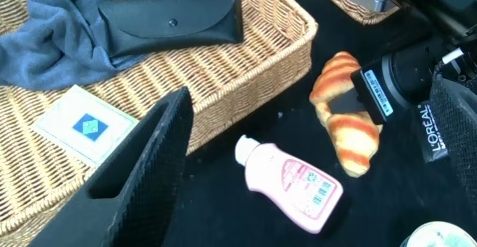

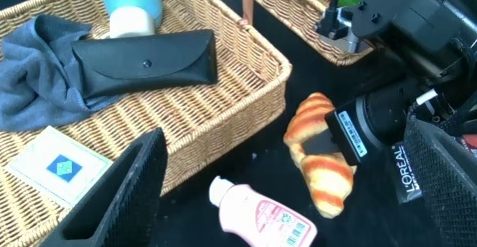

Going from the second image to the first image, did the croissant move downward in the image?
no

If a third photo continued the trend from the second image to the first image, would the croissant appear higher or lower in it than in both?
higher

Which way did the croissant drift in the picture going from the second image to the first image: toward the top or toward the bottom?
toward the top

